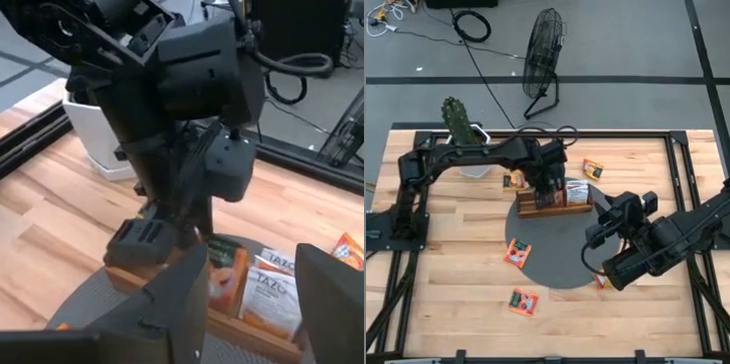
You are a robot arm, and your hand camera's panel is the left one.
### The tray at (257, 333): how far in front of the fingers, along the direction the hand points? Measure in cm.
19.1 cm from the fingertips.

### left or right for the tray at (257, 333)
It's right for the tray at (257, 333).

